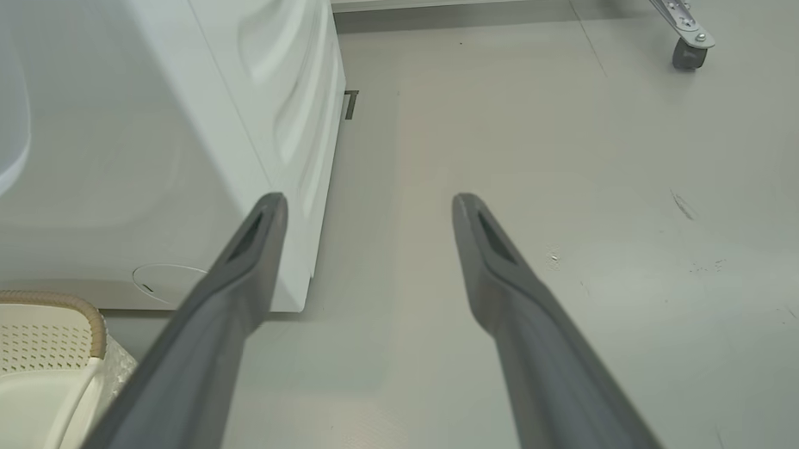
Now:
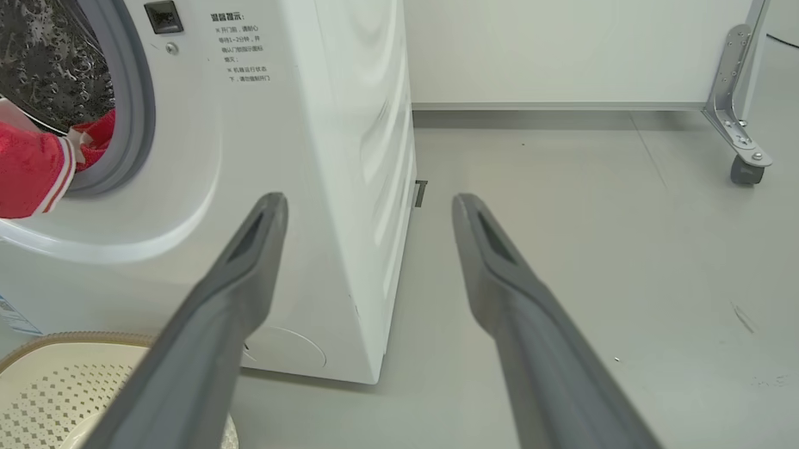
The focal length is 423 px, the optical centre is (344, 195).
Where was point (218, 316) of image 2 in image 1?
on the gripper
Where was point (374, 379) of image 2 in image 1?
[299, 307]
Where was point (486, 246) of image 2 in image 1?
on the gripper
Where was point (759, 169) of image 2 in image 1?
[702, 52]
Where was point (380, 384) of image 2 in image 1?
[307, 310]
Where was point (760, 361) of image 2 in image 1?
[697, 250]
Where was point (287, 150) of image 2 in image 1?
[100, 32]
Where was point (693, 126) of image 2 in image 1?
[637, 11]
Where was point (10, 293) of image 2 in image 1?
out of view
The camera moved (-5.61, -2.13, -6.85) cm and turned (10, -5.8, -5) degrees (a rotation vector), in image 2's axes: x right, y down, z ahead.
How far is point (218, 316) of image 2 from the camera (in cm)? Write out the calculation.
In image 1: it moves with the camera, so can't triangulate
Depth ~ 7.6 cm
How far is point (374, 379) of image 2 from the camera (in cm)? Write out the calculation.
In image 1: (299, 307)
Lens distortion: small
With the camera's turn undone = (299, 307) rotated by (-10, 5.8, 5) degrees = (327, 387)
Shift in x = 327 - 374 = -47 px
Pixels from centre = 327 - 344 = -17 px
Depth = (focal length * move right - pixels from centre * move ahead) / shift = (423 * (-5.61) - (-17) * (-6.85)) / (-47) = (-2373.03 - 116.45) / (-47) = -2489.48 / (-47) = 53.0 cm
